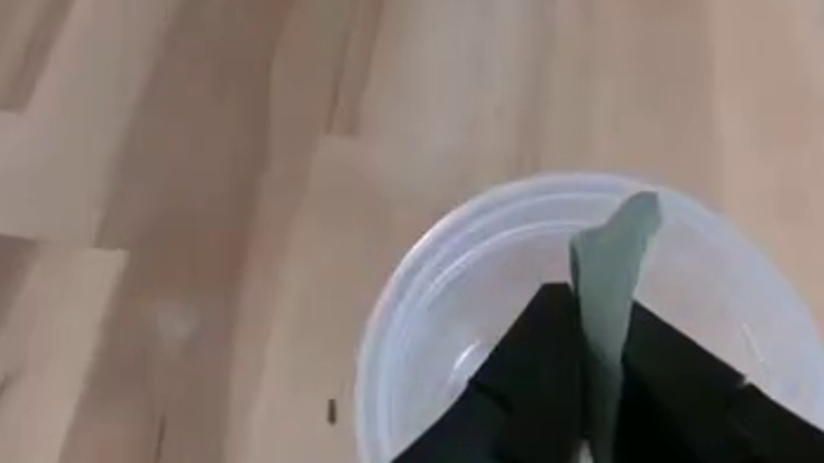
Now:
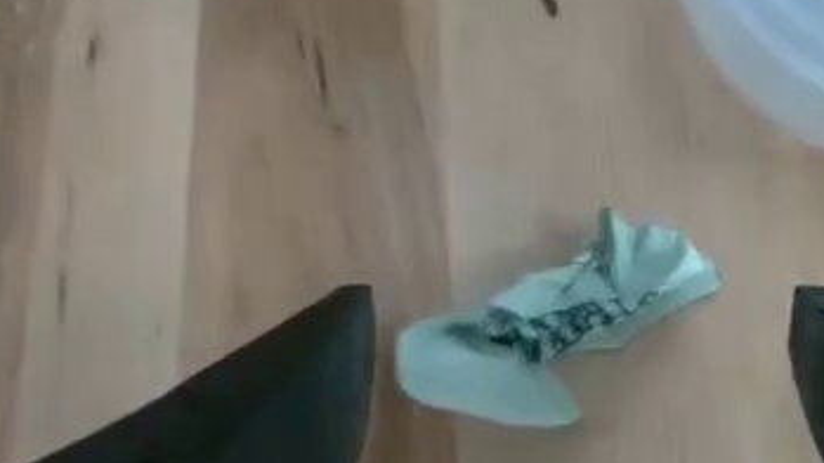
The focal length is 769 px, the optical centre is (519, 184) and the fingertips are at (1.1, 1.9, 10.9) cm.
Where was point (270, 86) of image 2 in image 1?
[121, 441]
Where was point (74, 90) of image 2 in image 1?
out of view
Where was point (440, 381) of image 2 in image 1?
out of view
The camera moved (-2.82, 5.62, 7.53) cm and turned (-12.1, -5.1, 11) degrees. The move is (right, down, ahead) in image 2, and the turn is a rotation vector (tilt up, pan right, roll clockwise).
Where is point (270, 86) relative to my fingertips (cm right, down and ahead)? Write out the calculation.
Match in image 1: (121, 441)
Lens distortion: small
With the camera's turn undone = (121, 441) rotated by (12.1, 5.1, -11) degrees = (258, 322)
Shift in y = 322 − 86 = 236 px
Pixels from centre = 322 − 184 = 138 px
Depth = (focal length × move down − pixels from centre × move ahead) / shift = (769 × 5.62 − 138 × 7.53) / 236 = (4321.78 − 1039.14) / 236 = 3282.64 / 236 = 13.9 cm
Right of the camera = (x − centre x) × depth / focal length = (270 − 519) × 13.9 / 769 = -4.5 cm
Down from the camera = (y − centre y) × depth / focal length = (86 − 184) × 13.9 / 769 = -1.8 cm
Offset = (right, down, depth) − fingertips = (-4.5, -1.8, 13.9) − (1.1, 1.9, 10.9) = (-5.6, -3.7, 3.0) cm
Between the fingers? no
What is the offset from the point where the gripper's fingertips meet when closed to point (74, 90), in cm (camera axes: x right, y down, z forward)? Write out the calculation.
Match in image 1: out of view, so can't triangulate
Depth ≈ 13.6 cm
Right of the camera = (x − centre x) × depth / focal length = (74 − 519) × 13.6 / 769 = -7.9 cm
Down from the camera = (y − centre y) × depth / focal length = (90 − 184) × 13.6 / 769 = -1.7 cm
Offset = (right, down, depth) − fingertips = (-7.9, -1.7, 13.6) − (1.1, 1.9, 10.9) = (-9.0, -3.6, 2.7) cm
Between the fingers? no
